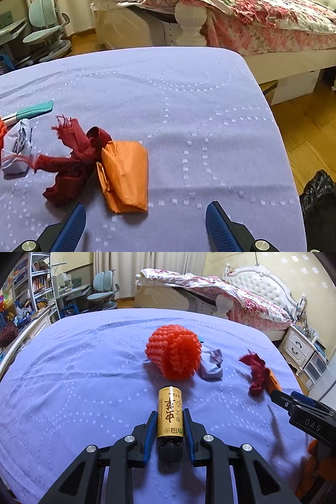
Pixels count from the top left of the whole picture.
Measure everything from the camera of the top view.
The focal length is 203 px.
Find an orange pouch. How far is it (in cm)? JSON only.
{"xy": [128, 177], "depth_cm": 12.5}
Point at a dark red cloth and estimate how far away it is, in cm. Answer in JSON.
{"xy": [73, 162], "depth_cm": 12.4}
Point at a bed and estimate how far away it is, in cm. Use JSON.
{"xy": [244, 8], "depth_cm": 47.6}
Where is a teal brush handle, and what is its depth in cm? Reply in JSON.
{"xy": [34, 111], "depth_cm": 21.0}
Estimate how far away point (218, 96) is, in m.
0.188
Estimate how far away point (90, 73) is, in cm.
26.0
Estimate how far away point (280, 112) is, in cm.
100.0
